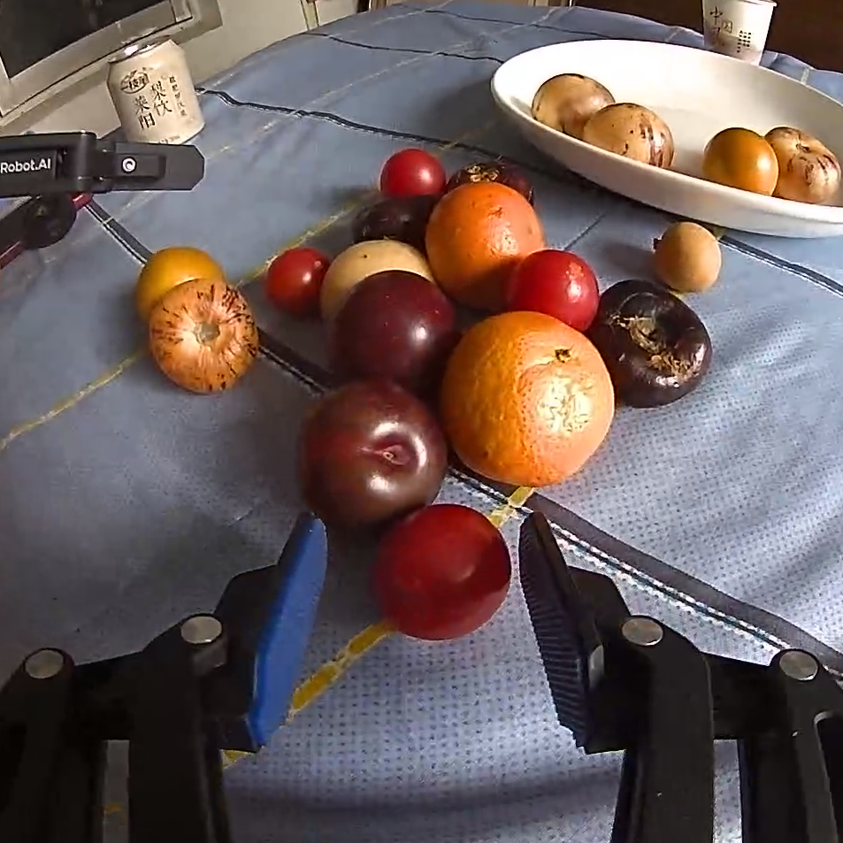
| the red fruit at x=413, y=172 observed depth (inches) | 8.9 |
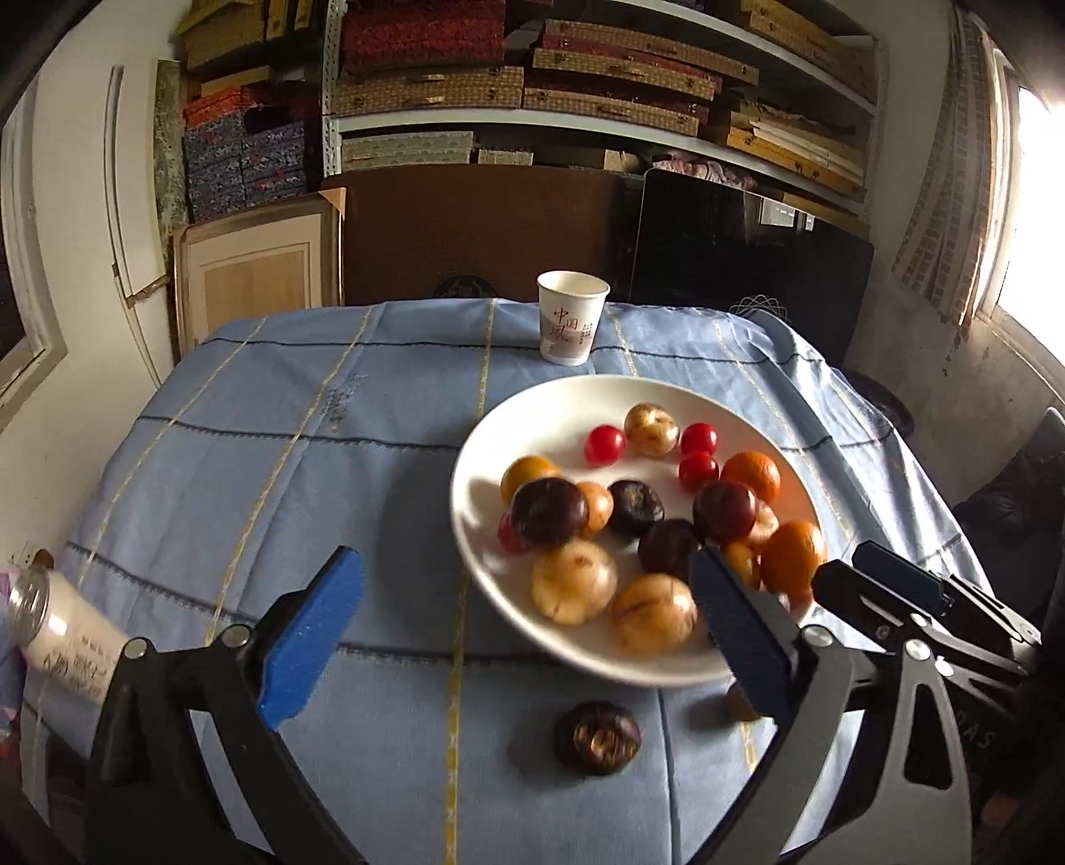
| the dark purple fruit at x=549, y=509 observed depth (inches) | 8.0 |
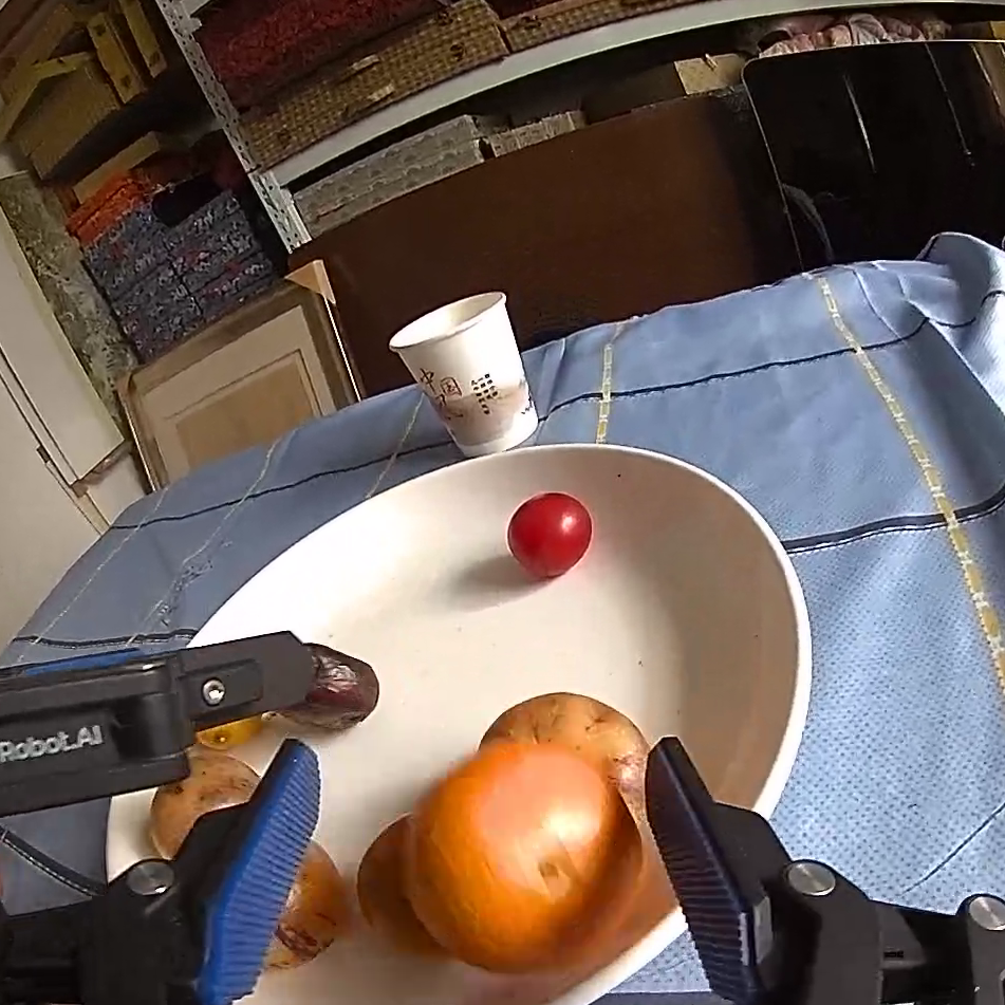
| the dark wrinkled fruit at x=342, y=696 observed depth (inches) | 8.7 |
